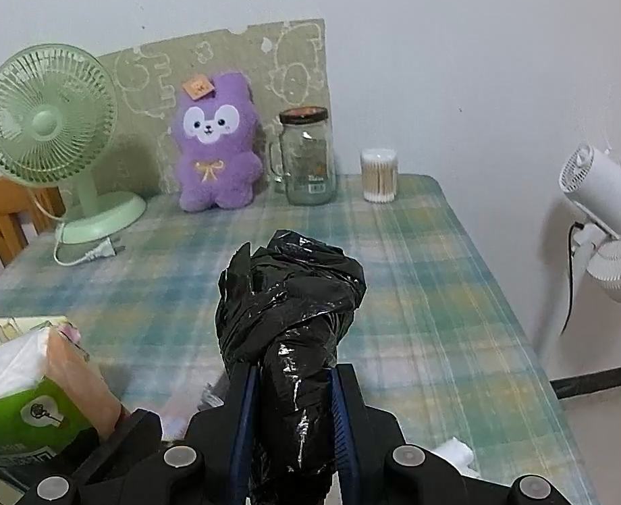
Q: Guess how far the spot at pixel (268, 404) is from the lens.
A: ~4.3 inches.
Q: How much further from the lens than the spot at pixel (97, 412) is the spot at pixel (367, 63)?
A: ~21.2 inches.
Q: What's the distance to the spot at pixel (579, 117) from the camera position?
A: ~25.8 inches.
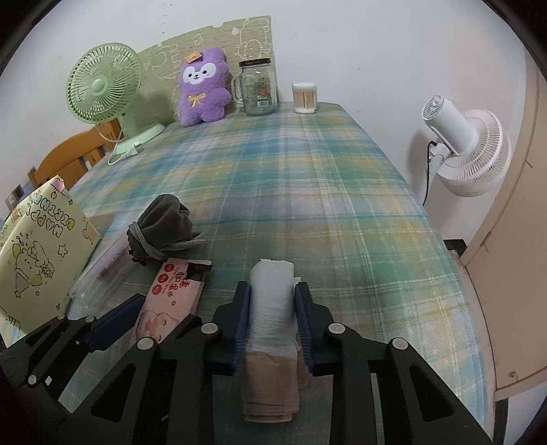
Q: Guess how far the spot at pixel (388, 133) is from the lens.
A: ~21.1 inches.
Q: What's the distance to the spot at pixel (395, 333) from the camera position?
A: ~4.1 inches.
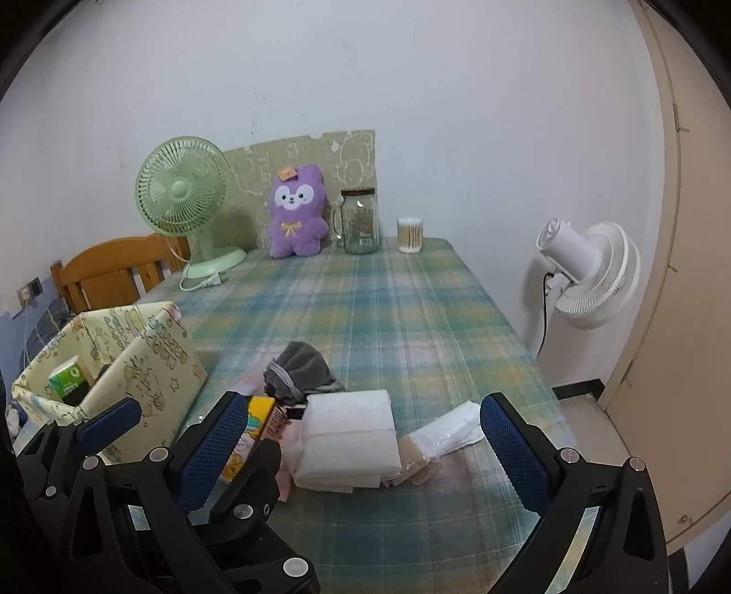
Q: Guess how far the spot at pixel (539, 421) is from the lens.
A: ~7.9 inches.
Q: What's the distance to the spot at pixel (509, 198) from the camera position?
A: ~24.6 inches.
